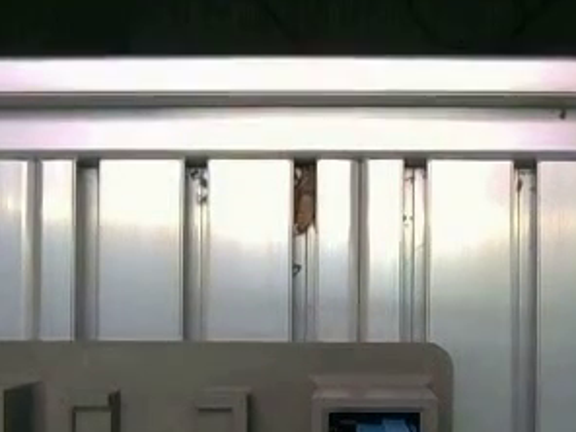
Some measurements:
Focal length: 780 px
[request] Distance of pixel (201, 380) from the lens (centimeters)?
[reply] 26.9 cm.
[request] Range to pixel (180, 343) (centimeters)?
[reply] 27.2 cm.
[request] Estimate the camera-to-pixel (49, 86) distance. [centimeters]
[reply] 29.5 cm.
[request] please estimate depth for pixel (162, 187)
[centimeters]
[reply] 28.8 cm.
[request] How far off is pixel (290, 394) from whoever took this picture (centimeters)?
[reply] 26.5 cm.
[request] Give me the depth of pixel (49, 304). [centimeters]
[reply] 28.6 cm.
